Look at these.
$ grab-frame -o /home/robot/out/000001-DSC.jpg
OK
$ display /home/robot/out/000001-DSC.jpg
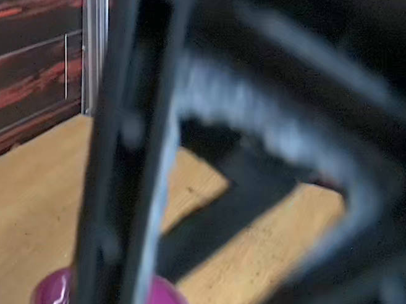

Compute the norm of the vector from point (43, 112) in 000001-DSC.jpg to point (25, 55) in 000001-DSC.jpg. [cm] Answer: 10.8 cm
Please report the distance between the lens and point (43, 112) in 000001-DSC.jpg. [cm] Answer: 69.6 cm
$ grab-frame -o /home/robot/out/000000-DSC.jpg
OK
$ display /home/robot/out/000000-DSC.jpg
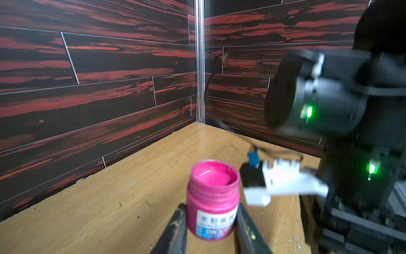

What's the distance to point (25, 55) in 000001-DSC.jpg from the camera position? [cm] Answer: 62.0 cm
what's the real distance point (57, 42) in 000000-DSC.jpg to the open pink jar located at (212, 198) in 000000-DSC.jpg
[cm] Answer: 48.2 cm
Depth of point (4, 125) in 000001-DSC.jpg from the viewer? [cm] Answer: 61.5 cm
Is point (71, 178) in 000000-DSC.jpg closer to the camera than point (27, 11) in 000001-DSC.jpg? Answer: Yes
